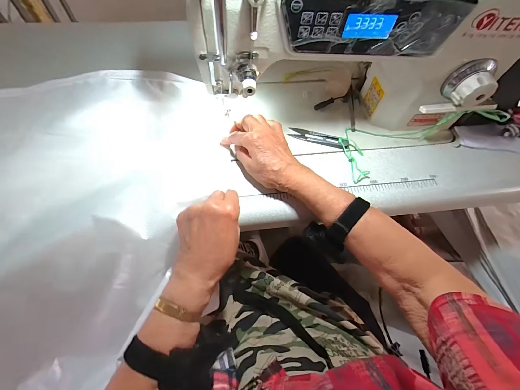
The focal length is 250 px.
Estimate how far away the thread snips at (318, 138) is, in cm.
42.4
